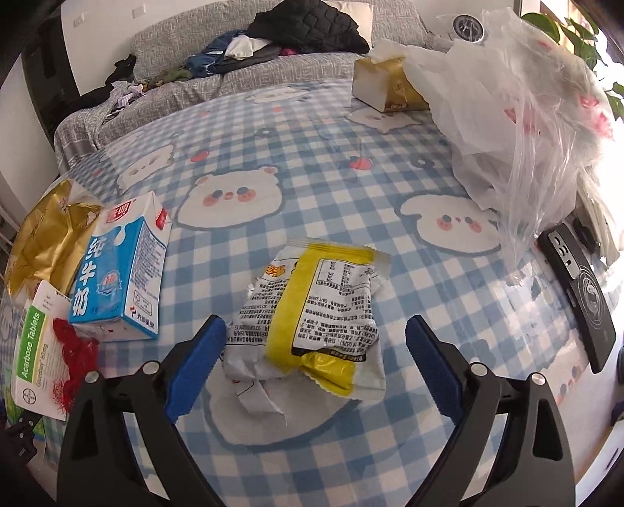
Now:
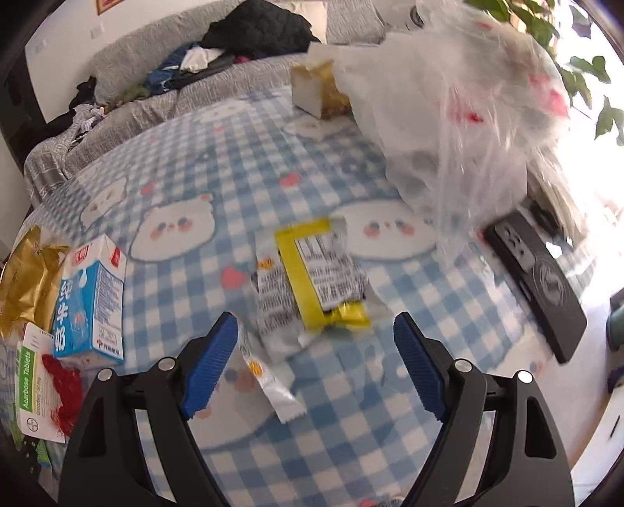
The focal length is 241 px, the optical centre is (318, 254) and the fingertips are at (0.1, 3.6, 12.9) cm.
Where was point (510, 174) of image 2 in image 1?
[567, 187]
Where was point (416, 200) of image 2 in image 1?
[482, 201]
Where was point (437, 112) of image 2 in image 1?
[510, 120]
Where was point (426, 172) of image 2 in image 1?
[490, 176]
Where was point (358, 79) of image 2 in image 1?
[436, 77]
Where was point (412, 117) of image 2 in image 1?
[487, 121]
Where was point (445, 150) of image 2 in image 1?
[519, 156]
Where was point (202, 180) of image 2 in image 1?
[264, 154]
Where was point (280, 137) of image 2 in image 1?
[345, 124]
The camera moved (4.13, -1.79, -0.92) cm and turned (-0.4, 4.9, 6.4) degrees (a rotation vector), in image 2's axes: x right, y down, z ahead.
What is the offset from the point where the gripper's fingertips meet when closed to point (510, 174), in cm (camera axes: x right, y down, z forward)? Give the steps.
Same point in image 1: (567, 187)
Lens distortion: too large to triangulate
Depth ~ 14.0 cm
Right of the camera ~ 15.5 cm
Down from the camera ~ -6.4 cm
Offset = (right, down, depth) - fingertips = (15.5, -6.4, 14.0) - (0.1, 3.6, 12.9) = (15.4, -10.0, 1.1) cm
Would closing now pinch that exact spot? no
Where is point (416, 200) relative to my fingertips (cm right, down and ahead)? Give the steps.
Same point in image 1: (482, 201)
Lens distortion: too large to triangulate
Depth ~ 20.5 cm
Right of the camera ~ 9.0 cm
Down from the camera ~ -4.9 cm
Offset = (right, down, depth) - fingertips = (9.0, -4.9, 20.5) - (0.1, 3.6, 12.9) = (8.9, -8.5, 7.6) cm
Would closing now pinch that exact spot? no
